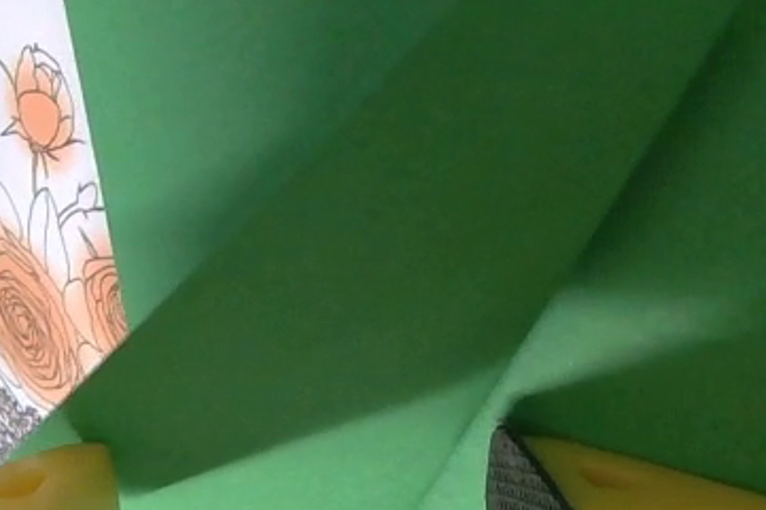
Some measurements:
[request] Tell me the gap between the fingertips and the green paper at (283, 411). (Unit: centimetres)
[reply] 1.0 centimetres
